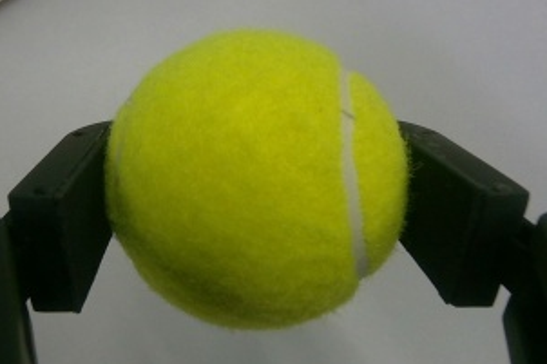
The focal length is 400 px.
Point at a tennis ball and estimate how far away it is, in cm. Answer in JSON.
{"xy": [256, 162], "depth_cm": 6.7}
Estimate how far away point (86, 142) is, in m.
0.091
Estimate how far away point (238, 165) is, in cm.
6.7
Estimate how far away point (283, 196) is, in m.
0.067
